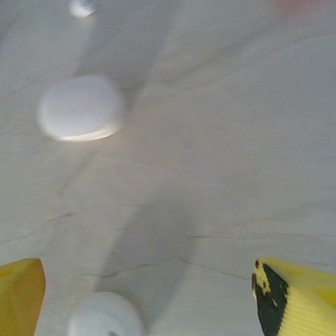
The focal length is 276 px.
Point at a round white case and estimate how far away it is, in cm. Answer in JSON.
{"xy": [105, 317], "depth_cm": 17.2}
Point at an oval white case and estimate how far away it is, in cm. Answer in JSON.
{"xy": [81, 106], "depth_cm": 18.0}
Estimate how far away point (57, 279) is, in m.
0.207
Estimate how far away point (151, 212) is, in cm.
18.7
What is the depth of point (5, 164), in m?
0.229
